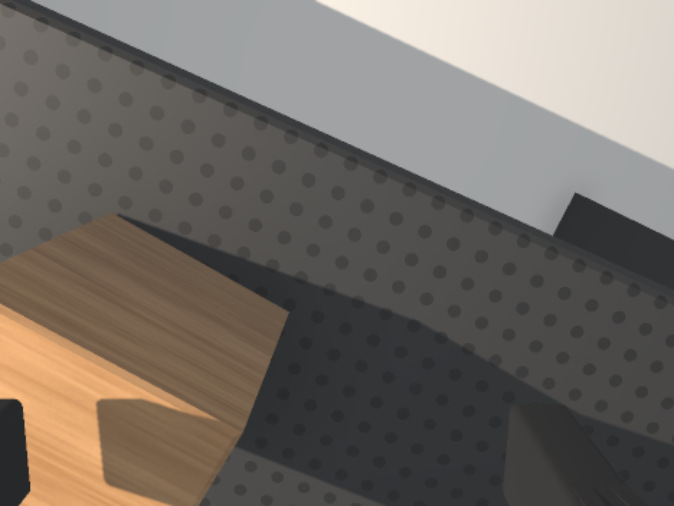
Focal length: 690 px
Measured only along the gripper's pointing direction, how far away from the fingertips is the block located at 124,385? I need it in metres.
0.012 metres

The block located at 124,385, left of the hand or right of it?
left

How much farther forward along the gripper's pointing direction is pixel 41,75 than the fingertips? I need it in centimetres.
9.1 centimetres

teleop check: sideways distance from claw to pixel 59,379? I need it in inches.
1.6 inches to the left

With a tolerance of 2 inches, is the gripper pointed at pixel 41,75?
no

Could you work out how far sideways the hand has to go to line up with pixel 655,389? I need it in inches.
4.3 inches to the right

